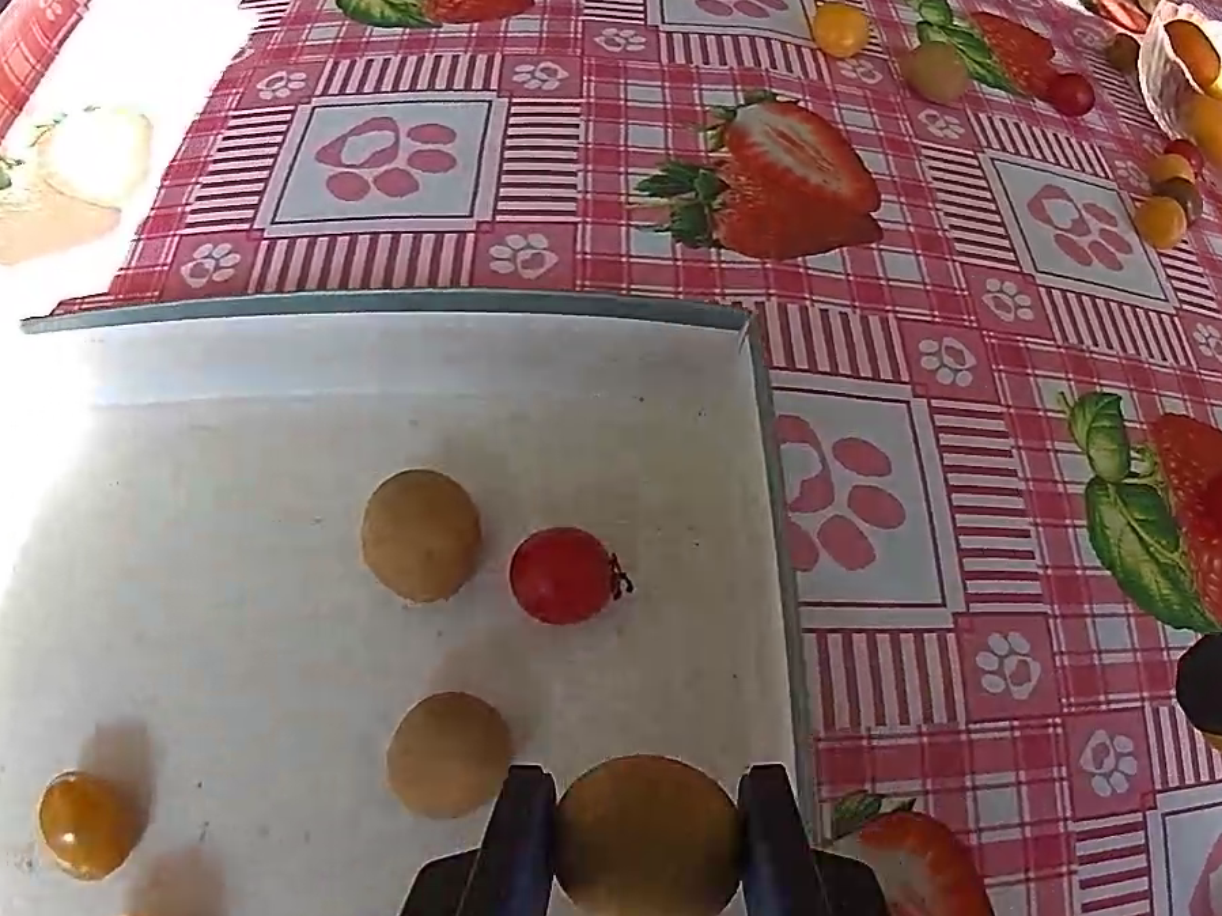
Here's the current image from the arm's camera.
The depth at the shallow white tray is 201 mm.
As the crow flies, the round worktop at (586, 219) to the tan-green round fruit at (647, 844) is 198 mm.
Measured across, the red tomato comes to 23 mm.
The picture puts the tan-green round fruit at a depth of 106 mm.
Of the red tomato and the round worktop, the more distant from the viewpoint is the round worktop.
